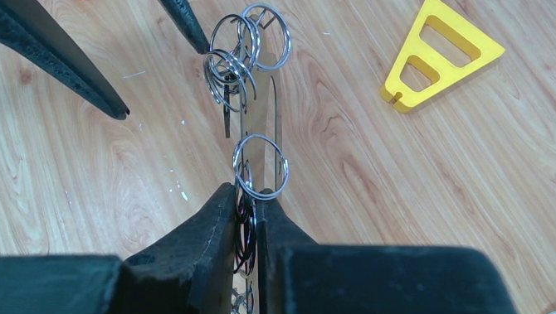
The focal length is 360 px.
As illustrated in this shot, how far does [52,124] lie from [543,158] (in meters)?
0.47

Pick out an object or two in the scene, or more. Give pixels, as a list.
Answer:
- keyring [284, 173]

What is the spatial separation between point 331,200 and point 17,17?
0.27 metres

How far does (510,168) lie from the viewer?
350 millimetres

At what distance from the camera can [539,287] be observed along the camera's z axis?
322mm

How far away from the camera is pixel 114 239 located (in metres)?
0.30

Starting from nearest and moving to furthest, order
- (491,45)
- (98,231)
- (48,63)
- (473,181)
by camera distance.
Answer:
1. (48,63)
2. (98,231)
3. (473,181)
4. (491,45)

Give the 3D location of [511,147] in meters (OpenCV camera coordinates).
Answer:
(0.228, -0.009, 0.356)

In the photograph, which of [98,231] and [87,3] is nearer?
[98,231]

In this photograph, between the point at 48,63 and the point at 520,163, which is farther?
the point at 520,163

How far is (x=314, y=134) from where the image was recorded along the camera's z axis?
0.34 meters

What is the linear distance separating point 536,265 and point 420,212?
110 millimetres

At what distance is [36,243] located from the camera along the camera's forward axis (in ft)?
0.96

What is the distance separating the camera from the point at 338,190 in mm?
329

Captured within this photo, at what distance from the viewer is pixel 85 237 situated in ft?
0.98

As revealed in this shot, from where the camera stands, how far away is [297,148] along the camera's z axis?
33.6cm

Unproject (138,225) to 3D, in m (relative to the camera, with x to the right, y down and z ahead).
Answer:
(-0.122, 0.060, 0.304)

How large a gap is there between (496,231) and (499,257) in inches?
0.88
